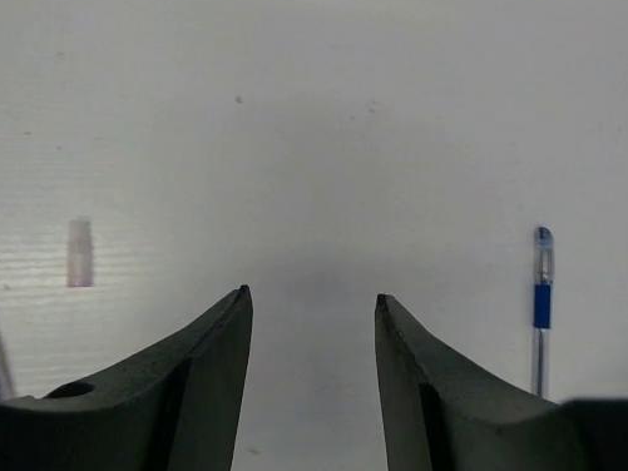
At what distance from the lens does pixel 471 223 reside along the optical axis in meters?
0.317

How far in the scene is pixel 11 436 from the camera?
0.045 m

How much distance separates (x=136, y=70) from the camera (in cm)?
26.7

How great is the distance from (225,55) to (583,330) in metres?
0.298

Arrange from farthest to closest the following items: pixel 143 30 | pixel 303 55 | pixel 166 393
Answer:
pixel 303 55 → pixel 143 30 → pixel 166 393

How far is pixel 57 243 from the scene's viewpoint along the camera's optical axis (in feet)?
0.814

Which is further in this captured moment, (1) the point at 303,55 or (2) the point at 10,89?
(1) the point at 303,55

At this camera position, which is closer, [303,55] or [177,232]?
[177,232]

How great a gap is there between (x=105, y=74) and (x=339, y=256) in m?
0.160

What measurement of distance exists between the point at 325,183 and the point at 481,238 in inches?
4.40

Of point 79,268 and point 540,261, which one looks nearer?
point 79,268

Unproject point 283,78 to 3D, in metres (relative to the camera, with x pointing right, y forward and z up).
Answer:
(-0.017, 0.290, 0.092)

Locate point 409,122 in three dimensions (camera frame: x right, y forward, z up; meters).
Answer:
(0.061, 0.311, 0.072)

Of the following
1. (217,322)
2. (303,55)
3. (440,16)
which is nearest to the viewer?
(217,322)

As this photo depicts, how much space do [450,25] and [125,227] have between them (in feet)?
0.799

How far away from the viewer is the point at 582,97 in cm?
35.4

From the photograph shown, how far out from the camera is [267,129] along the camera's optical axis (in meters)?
0.284

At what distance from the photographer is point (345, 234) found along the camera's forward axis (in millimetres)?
291

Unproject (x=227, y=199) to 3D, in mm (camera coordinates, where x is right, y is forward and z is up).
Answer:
(-48, 274, 20)

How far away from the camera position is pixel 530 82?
1.121ft

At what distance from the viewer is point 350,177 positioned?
0.296 m

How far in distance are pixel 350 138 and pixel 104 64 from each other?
141 millimetres

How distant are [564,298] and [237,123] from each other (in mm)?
248
